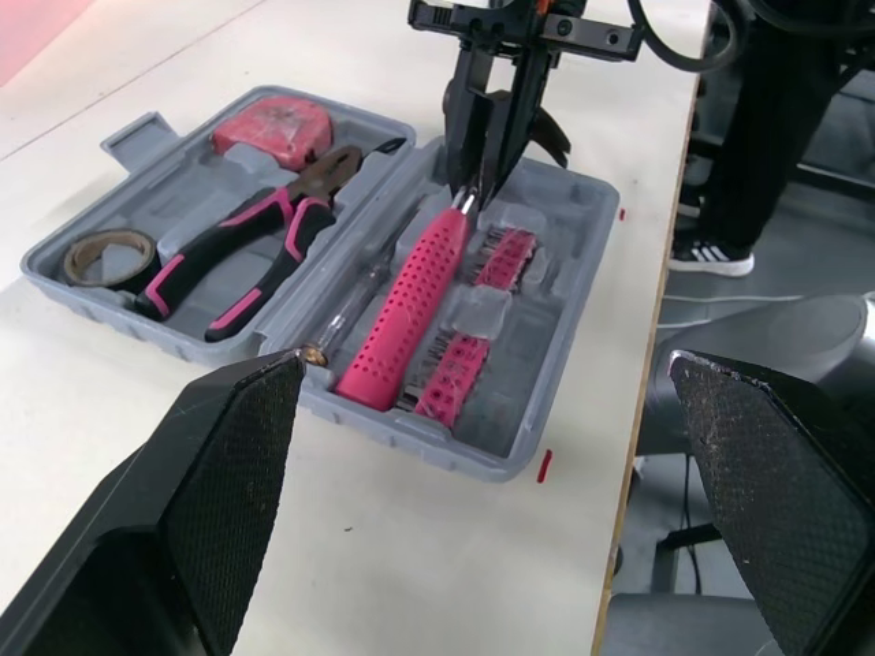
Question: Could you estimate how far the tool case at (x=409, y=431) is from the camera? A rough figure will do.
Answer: 21 cm.

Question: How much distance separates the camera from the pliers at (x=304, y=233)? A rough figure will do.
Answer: 27 cm.

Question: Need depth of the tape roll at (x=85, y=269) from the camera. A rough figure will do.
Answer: 25 cm.

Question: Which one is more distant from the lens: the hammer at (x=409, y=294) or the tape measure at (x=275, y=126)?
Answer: The tape measure.

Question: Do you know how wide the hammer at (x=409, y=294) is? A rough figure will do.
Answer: 2 cm.

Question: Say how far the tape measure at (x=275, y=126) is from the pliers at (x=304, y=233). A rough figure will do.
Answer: 9 cm.

